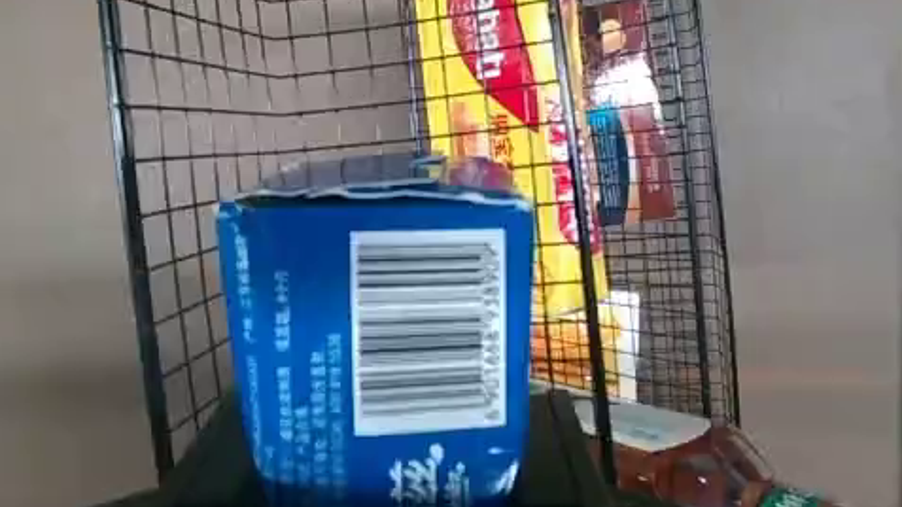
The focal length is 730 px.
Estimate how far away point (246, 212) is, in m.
0.102
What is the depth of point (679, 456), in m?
0.302
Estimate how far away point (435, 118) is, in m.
0.420
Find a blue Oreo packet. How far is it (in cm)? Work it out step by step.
Pixel: (377, 271)
Opposite edges: (241, 399), (526, 396)
Span in pixels = √((526 − 241)² + (399 − 396)²) = 285 px
Physical span ≈ 4.3 cm
Depth = focal length × physical span / span in pixels = 730 × 4.3 / 285 = 11.0 cm
